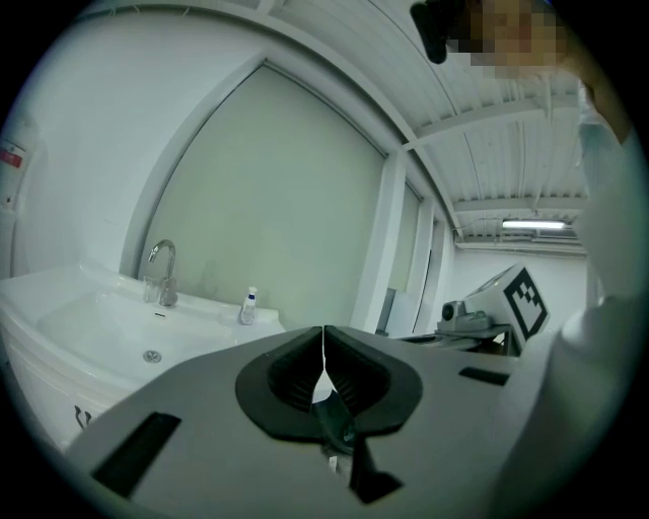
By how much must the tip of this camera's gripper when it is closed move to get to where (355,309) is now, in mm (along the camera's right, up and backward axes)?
(276, -408, -1166)

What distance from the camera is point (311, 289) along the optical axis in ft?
3.361

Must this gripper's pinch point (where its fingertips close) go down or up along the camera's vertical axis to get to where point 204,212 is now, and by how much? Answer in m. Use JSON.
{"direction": "up", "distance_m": 0.275}

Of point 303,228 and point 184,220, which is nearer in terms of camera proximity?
point 184,220

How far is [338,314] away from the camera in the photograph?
1185 mm

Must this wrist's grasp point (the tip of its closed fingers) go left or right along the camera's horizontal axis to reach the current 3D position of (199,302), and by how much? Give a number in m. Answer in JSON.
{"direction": "left", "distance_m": 0.524}

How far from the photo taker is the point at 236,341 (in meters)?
0.473

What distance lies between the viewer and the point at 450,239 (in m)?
2.616

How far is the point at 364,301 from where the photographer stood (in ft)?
4.079

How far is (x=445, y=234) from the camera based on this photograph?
2.359 meters

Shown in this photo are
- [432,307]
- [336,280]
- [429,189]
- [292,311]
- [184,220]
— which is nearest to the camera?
[184,220]

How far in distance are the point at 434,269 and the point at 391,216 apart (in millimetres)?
1776

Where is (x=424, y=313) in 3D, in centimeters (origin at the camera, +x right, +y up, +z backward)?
(174.0, -97.8, -225.3)

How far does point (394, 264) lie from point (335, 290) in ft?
3.000

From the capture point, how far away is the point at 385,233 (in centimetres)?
126.8

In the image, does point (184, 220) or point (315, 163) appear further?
point (315, 163)

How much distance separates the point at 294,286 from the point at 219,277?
441 mm

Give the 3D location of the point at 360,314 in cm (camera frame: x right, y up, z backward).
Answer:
(32.0, -49.4, -123.4)

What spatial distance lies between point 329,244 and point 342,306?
519mm

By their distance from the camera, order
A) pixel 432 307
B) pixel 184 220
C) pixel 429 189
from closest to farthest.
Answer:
pixel 184 220, pixel 429 189, pixel 432 307

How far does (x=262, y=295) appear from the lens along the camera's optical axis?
2.734 ft

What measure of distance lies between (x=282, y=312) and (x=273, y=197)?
70.3cm

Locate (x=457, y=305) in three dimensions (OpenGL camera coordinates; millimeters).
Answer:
(129, -47, -114)

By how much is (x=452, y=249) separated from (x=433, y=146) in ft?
7.943

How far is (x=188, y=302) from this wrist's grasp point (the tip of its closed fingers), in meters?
0.686

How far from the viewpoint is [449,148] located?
1.263m
